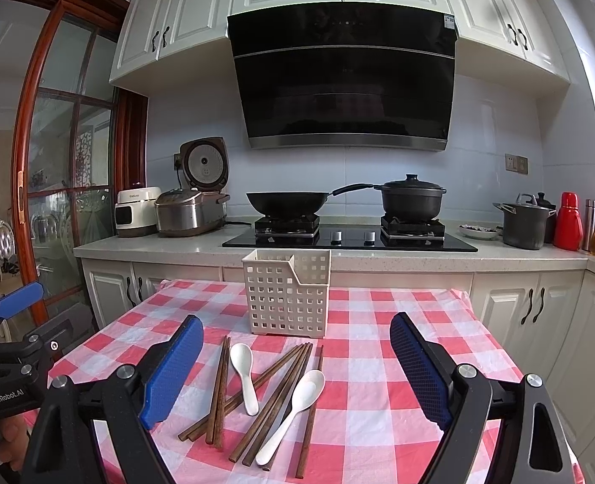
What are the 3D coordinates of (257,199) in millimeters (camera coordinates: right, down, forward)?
(-141, -147, 898)

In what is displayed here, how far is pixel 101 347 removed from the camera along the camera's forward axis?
0.368 metres

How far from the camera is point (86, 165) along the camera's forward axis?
42.11 inches

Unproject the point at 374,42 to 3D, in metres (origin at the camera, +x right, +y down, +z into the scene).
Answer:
(0.292, -0.759, 0.747)

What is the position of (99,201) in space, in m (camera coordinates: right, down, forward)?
(-1.261, -0.269, 1.301)

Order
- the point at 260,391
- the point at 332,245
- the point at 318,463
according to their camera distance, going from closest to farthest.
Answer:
1. the point at 318,463
2. the point at 260,391
3. the point at 332,245

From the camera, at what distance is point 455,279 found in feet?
2.041

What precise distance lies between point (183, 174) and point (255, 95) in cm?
60.5

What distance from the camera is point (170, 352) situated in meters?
0.083

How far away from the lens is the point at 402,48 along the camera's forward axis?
2.422 ft

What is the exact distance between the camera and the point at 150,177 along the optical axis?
53.63 inches

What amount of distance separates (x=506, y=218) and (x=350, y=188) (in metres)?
0.636

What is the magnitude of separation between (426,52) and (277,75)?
610 mm

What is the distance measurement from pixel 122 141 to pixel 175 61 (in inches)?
23.91

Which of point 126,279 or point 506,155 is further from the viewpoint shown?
point 506,155

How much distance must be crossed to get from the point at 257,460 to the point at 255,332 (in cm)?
27.9

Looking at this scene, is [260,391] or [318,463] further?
[260,391]

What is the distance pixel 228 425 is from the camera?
0.248m

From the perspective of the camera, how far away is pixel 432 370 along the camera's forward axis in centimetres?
7.3

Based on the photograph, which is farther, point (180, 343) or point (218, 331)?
point (218, 331)

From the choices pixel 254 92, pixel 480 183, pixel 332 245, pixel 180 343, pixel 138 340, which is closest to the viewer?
pixel 180 343

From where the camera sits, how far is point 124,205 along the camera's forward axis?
98.3 cm

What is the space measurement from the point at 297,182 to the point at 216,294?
74.1 cm
